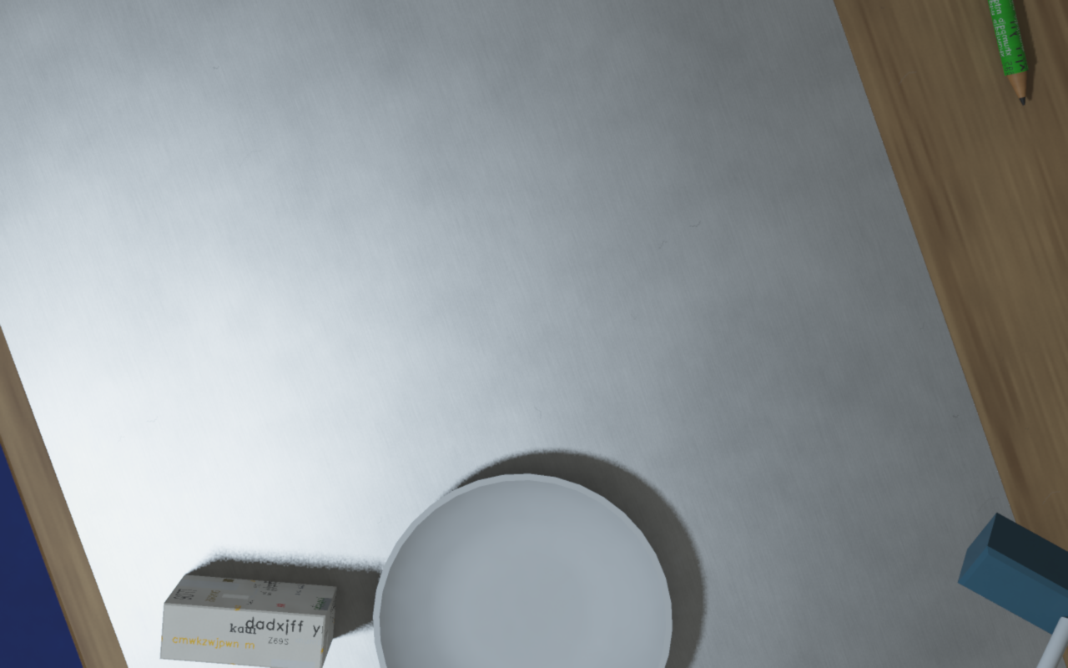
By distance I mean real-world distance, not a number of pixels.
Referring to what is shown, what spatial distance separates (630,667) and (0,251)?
362 mm

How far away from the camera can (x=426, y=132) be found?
1443 mm

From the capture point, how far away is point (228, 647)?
4.516ft

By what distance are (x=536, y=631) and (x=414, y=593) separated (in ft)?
0.207

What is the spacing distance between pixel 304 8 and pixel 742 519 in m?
0.324

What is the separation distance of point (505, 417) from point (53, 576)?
0.762 ft

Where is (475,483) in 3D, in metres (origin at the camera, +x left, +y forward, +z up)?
(0.028, 1.419, -0.071)

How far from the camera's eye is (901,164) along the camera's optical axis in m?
1.445

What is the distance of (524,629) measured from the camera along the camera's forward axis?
1.457 meters

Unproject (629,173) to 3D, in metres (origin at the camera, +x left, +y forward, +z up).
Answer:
(-0.046, 1.444, 0.077)

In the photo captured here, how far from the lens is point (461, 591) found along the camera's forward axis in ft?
4.776

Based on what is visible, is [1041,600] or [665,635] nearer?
[1041,600]

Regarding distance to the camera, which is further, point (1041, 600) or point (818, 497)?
point (818, 497)

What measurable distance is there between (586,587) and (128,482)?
0.227 m

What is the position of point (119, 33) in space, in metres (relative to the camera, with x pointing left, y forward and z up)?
(0.198, 1.439, 0.143)

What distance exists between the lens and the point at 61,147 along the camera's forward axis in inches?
56.80

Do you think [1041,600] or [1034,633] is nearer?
[1041,600]

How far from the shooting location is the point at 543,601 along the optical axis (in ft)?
4.777

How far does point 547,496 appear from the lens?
1435 mm

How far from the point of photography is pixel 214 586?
1431mm

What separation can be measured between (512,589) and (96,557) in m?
0.202
